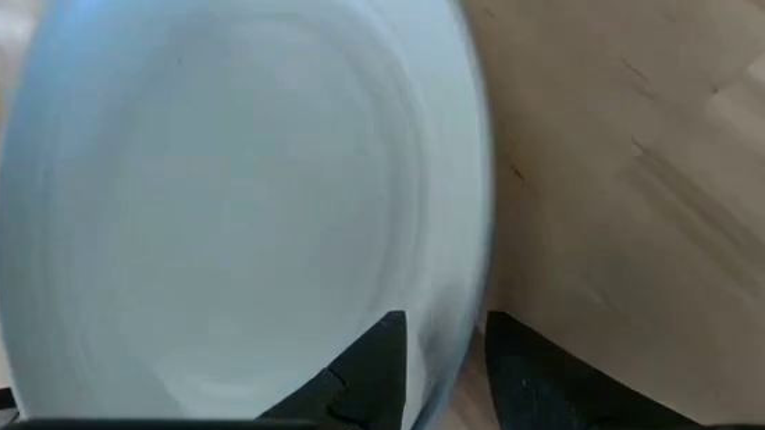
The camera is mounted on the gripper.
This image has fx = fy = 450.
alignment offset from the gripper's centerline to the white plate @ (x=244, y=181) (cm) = 6.6 left; 2.7 up
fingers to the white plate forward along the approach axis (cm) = 5.1
